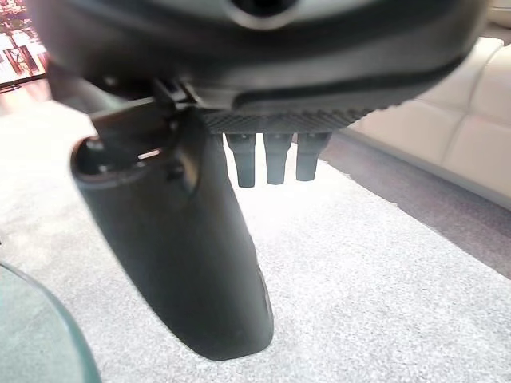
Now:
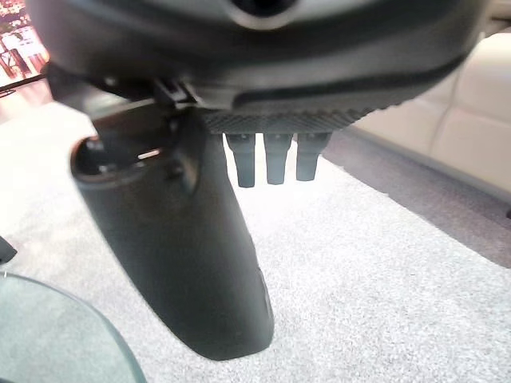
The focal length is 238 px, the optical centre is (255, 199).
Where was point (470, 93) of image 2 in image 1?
[489, 100]
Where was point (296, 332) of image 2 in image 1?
[296, 346]
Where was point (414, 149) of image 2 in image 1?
[426, 158]
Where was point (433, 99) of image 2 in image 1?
[449, 107]
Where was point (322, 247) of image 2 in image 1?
[327, 255]
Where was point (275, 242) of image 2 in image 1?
[275, 247]
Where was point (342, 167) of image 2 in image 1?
[349, 174]
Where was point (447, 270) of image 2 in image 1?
[462, 287]
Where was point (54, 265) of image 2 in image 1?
[38, 259]
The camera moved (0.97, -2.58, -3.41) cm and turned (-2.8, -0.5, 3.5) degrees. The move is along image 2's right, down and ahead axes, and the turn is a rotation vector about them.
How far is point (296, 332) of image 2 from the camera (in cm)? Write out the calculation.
Same point in image 1: (296, 346)
Lens distortion: small
Corrected for the turn = (296, 346) rotated by (2.8, 0.5, -3.5) degrees = (305, 328)
Shift in x = 305 − 296 = 9 px, too small to triangulate
Depth ≈ 43.7 cm
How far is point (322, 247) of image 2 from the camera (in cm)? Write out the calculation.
Same point in image 1: (327, 255)
Lens distortion: small
Corrected for the turn = (327, 255) rotated by (2.8, 0.5, -3.5) degrees = (331, 238)
Shift in x = 331 − 322 = 9 px, too small to triangulate
Depth ≈ 55.8 cm
